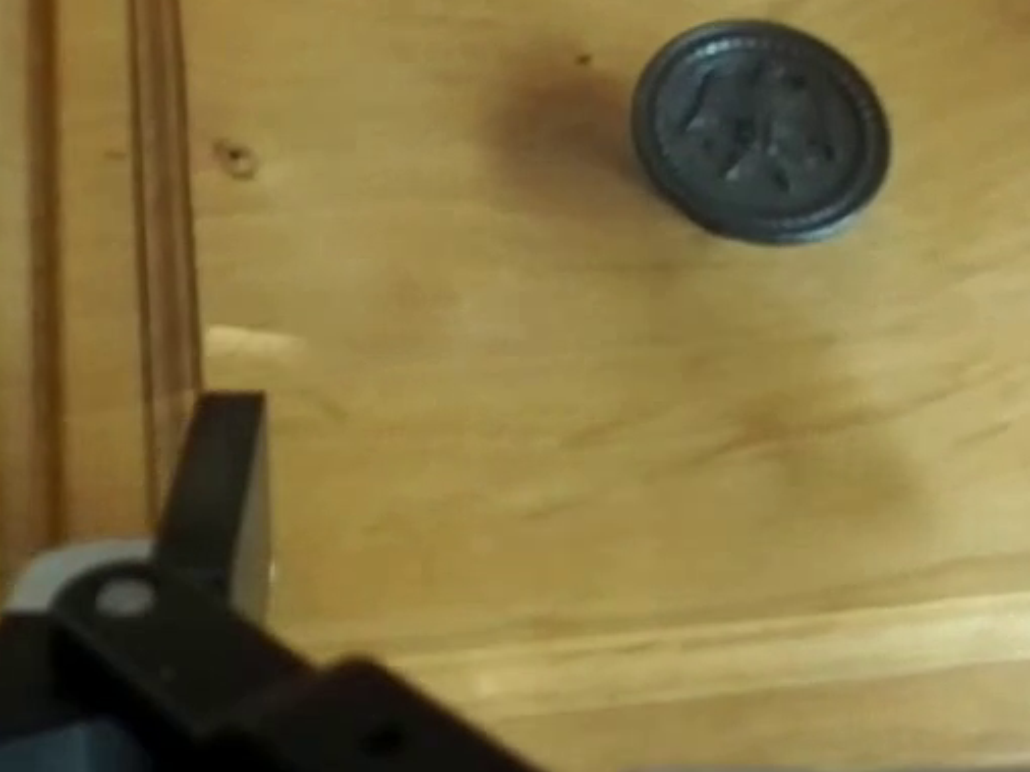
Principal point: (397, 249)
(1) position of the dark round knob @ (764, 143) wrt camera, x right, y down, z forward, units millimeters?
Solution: (43, -13, 177)
